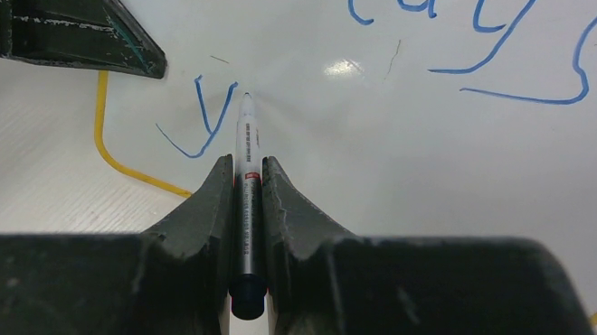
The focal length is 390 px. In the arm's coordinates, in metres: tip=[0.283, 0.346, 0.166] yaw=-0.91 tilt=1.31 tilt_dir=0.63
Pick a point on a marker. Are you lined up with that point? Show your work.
Marker: at (248, 265)
Where the gripper would land if it went straight down: (248, 163)
Error right in the image ~ -0.005 m
Error up in the image ~ -0.039 m
Image right, in the arm's axes = (cos(yaw), sin(yaw)) = (cos(-0.91), sin(-0.91)) = (0.614, -0.790)
Image up, in the arm's axes = (-sin(yaw), cos(yaw)) = (0.790, 0.614)
Move = error right * image right + error up * image up = -0.005 * (0.614, -0.790) + (-0.039) * (0.790, 0.614) = (-0.034, -0.020) m
Target = tip + move = (0.283, 0.346) + (-0.034, -0.020) = (0.249, 0.326) m
Length of the move = sqrt((-0.034)**2 + (-0.020)**2) = 0.039 m
Lined up (within 0.02 m)? 0.039 >= 0.02, so no
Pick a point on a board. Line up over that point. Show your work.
Board: at (419, 25)
Where the gripper would land if it went straight down: (248, 163)
Error right in the image ~ 0.079 m
Error up in the image ~ 0.069 m
Image right, in the arm's axes = (cos(yaw), sin(yaw)) = (cos(-0.91), sin(-0.91)) = (0.614, -0.790)
Image up, in the arm's axes = (-sin(yaw), cos(yaw)) = (0.790, 0.614)
Move = error right * image right + error up * image up = 0.079 * (0.614, -0.790) + 0.069 * (0.790, 0.614) = (0.103, -0.020) m
Target = tip + move = (0.283, 0.346) + (0.103, -0.020) = (0.386, 0.326) m
Length of the move = sqrt(0.103**2 + (-0.020)**2) = 0.105 m
Lined up before moving (within 0.02 m)? 0.105 >= 0.02, so no
